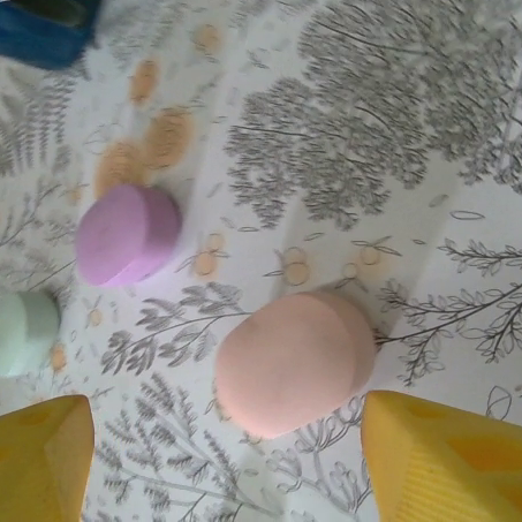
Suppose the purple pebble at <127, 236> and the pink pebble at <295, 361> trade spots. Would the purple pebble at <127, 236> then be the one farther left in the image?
no
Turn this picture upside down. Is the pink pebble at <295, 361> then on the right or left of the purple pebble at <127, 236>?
left
